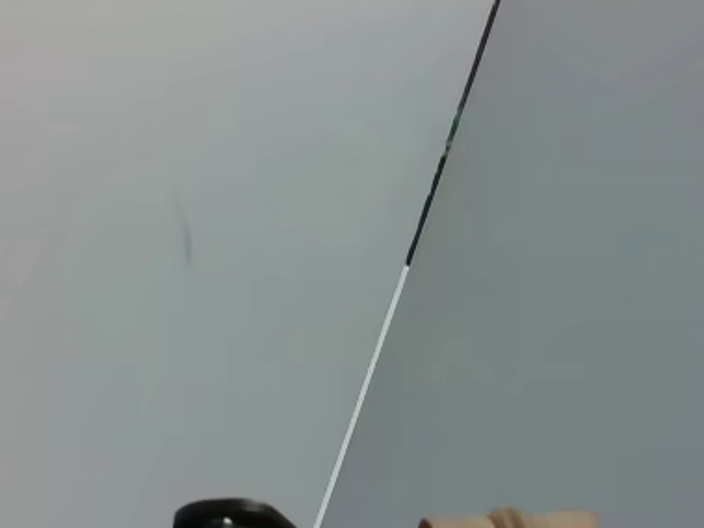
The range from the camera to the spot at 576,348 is 0.705 m.
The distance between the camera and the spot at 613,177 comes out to 0.739 m.
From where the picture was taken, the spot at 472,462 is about 0.735 m away.
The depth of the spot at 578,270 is 0.730 m.
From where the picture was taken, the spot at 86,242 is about 0.738 m away.
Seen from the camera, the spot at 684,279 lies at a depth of 0.663 m.
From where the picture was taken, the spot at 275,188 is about 0.804 m away.
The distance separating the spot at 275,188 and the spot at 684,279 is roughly 0.295 m.
